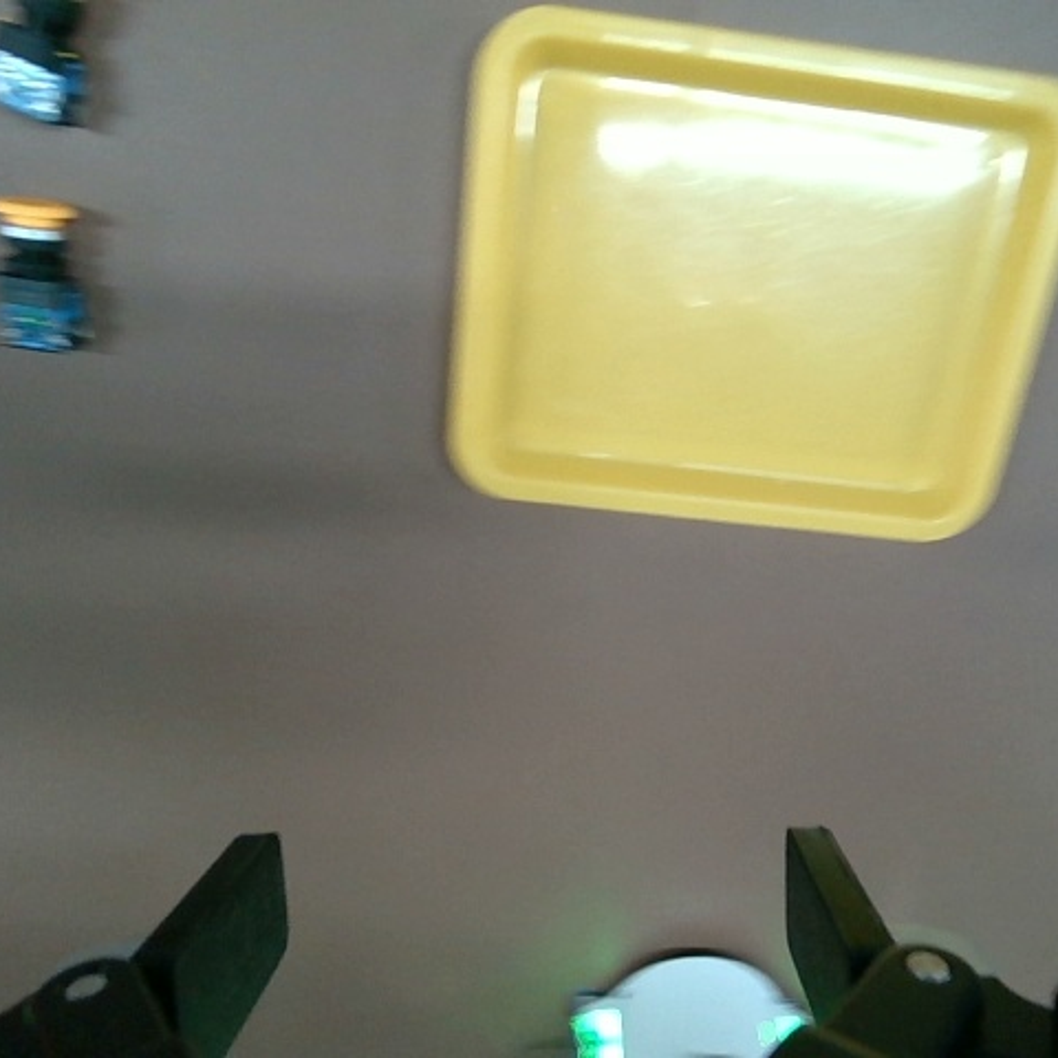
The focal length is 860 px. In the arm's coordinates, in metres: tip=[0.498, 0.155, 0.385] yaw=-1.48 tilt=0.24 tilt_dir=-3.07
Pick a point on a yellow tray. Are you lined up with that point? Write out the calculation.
Yellow tray: pixel (759, 263)
Spot straight below the gripper: (568, 413)
Error right in the image ≈ 0.113 m
Error up in the image ≈ 0.087 m
Image right, in the arm's axes = (cos(yaw), sin(yaw)) = (cos(-1.48), sin(-1.48)) = (0.091, -0.996)
Image up, in the arm's axes = (-sin(yaw), cos(yaw)) = (0.996, 0.091)
Move = error right · image right + error up · image up = 0.113 · (0.091, -0.996) + 0.087 · (0.996, 0.091) = (0.097, -0.105) m
Goal = tip + move = (0.498, 0.155) + (0.097, -0.105) = (0.595, 0.050) m
Length of the move = √(0.097² + (-0.105)²) = 0.143 m
Lined up (within 0.02 m)? 0.143 ≥ 0.02, so no
